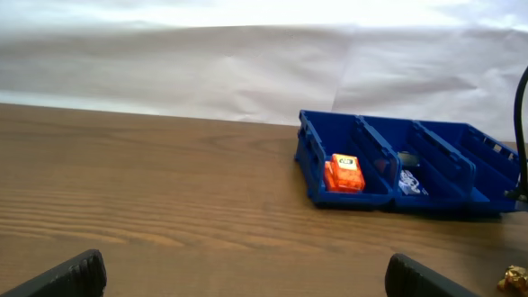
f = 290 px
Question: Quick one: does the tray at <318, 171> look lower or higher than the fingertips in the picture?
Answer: Higher.

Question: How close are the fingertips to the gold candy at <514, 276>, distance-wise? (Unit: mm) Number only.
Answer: 372

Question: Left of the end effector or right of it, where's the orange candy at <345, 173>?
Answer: right

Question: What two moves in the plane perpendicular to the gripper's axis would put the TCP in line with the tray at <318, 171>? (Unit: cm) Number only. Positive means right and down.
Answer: (+8.6, +10.4)

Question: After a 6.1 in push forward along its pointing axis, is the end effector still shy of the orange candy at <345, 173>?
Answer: Yes.

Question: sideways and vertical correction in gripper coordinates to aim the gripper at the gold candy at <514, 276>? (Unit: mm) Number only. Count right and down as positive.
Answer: (+283, +172)

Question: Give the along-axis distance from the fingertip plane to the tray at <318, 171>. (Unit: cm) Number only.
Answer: 26.8

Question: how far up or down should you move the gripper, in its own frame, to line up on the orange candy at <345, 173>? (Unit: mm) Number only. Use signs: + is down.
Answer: +114

